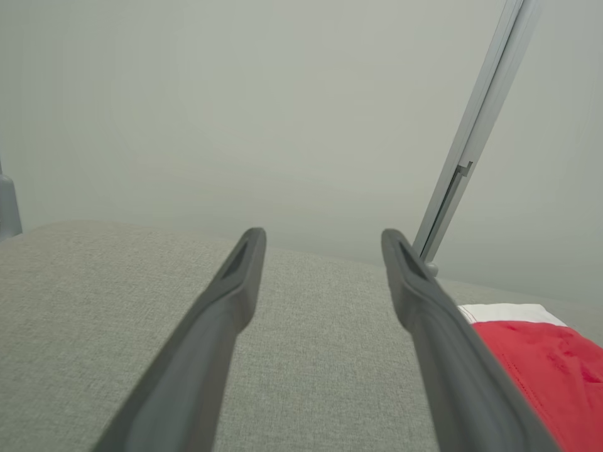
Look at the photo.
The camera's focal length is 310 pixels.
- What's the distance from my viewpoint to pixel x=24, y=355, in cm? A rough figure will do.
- It's roughly 24 centimetres from the lens.
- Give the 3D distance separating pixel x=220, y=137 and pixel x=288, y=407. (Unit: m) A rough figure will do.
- Just about 0.58 metres.
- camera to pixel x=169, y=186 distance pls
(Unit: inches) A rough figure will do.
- Its depth is about 29 inches.
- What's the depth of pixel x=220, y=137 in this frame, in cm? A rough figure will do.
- Roughly 68 centimetres from the viewpoint.
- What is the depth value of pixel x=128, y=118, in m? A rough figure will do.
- The depth is 0.69 metres.
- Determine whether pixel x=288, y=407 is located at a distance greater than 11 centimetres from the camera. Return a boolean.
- true
